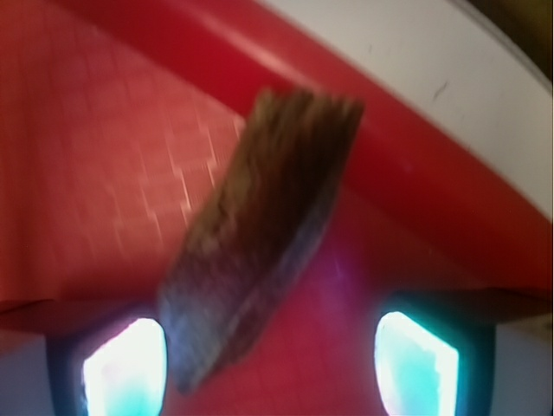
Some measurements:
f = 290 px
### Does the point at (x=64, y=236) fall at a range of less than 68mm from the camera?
Nope

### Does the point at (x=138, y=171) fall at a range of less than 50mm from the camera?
Nope

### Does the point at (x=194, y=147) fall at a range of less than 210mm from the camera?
Yep

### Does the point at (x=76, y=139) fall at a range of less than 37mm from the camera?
Nope

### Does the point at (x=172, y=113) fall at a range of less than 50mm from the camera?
Nope

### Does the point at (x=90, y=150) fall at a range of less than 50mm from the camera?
Nope

